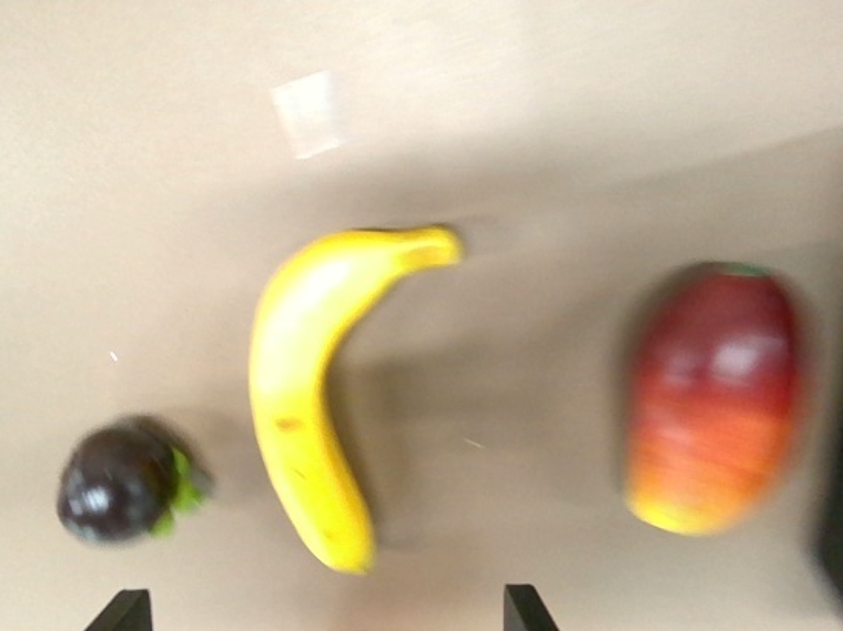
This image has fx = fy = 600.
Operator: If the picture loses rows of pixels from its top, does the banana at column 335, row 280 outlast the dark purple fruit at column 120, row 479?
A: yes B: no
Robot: B
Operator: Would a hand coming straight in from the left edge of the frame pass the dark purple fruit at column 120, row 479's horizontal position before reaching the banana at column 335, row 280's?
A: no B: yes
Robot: B
